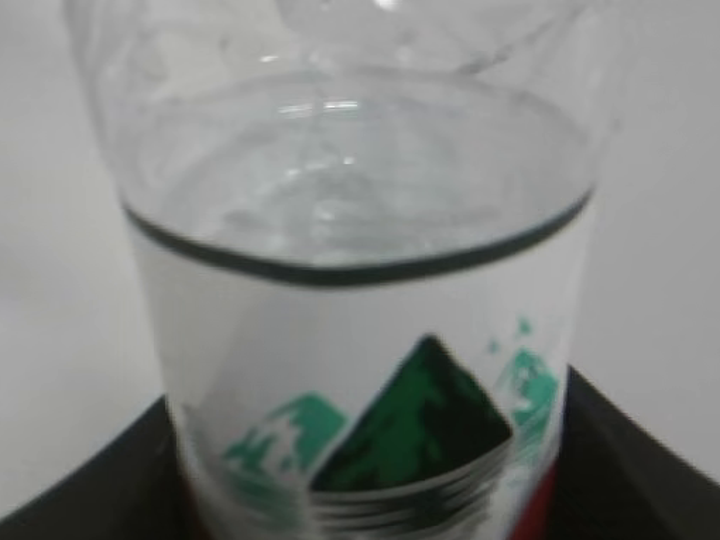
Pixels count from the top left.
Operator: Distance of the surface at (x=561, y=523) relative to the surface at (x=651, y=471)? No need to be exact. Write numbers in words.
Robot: two centimetres
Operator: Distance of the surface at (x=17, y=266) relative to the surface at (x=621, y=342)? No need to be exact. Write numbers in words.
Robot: twenty-five centimetres
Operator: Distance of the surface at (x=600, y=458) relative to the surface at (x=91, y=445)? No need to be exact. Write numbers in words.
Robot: twenty-five centimetres
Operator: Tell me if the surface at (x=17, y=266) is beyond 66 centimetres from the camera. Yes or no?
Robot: no
